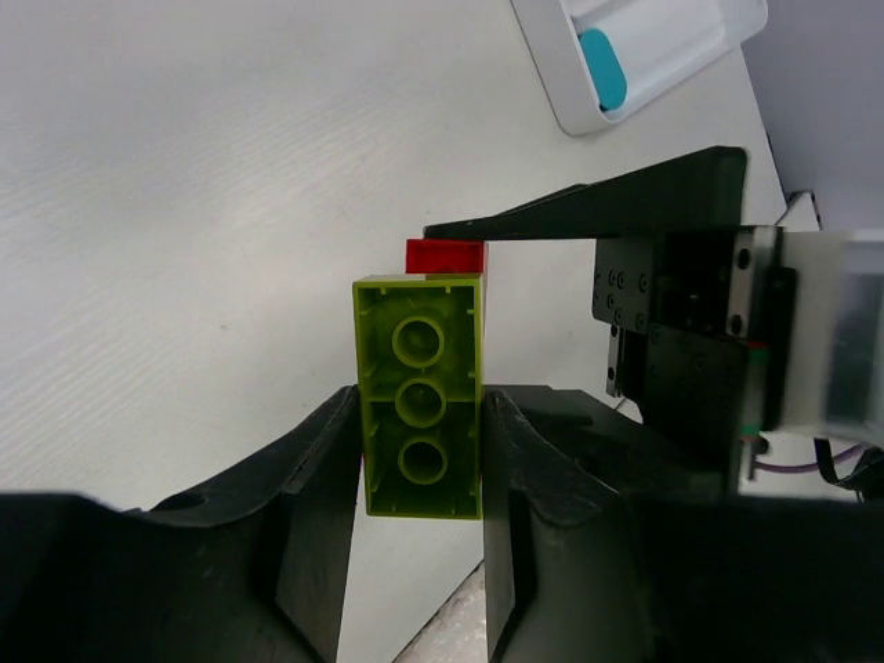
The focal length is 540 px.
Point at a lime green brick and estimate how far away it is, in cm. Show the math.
Pixel: (419, 321)
Endpoints: (418, 275), (418, 515)
Apparent span = 515 - 275 = 240 px
Actual span: about 6.2 cm
Distance = focal length * actual span / apparent span = 540 * 6.2 / 240 = 13.9 cm
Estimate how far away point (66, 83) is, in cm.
26.0
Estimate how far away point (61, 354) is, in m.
0.27
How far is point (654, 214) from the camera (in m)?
0.17
